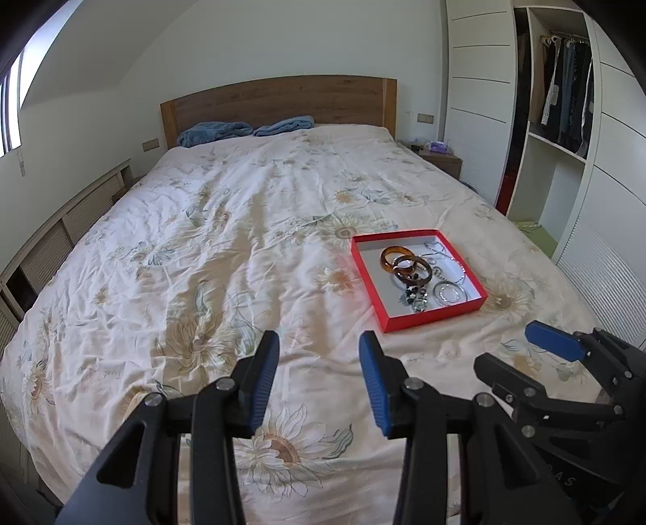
The picture puts the point at (286, 349) at a depth of 34.2 cm.
The z-distance from the camera to the point at (466, 352) is 31.8 cm.
Comparing the point at (289, 393) and the point at (173, 120), the more distant object is the point at (173, 120).
Along the camera's viewing axis, the point at (472, 386) is 26.2 cm out.
